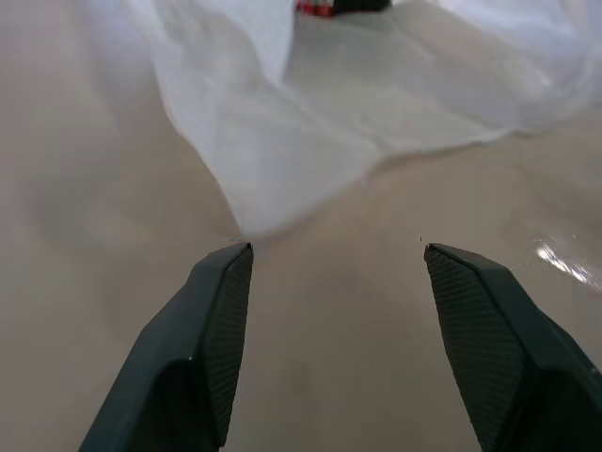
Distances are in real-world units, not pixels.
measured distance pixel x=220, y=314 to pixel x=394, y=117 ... 201 mm
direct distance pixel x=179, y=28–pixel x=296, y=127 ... 122 mm
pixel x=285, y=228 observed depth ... 153 mm
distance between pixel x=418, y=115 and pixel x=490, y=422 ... 211 mm
